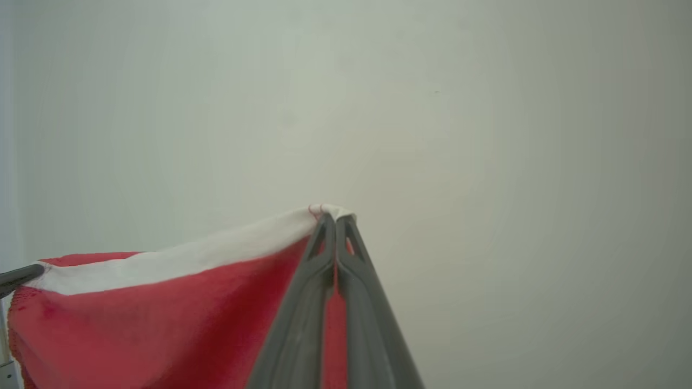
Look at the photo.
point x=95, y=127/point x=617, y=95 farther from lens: point x=95, y=127
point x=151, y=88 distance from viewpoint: 23.5 inches
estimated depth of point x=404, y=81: 22.3 inches
